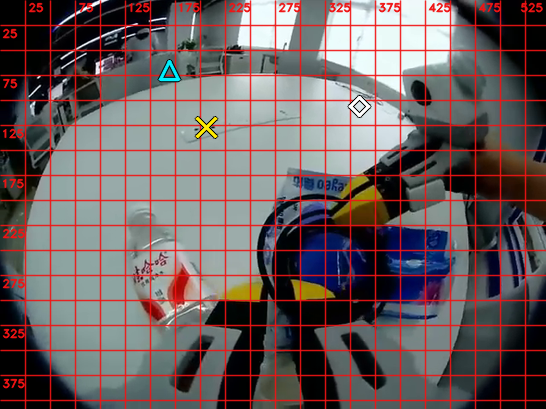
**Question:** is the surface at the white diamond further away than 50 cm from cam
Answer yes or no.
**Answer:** Yes

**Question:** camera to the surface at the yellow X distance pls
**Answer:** Roughly 31.4 cm

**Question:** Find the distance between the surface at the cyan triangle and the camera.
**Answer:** Roughly 60.0 cm

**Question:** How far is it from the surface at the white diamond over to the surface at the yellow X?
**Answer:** Roughly 76.9 cm

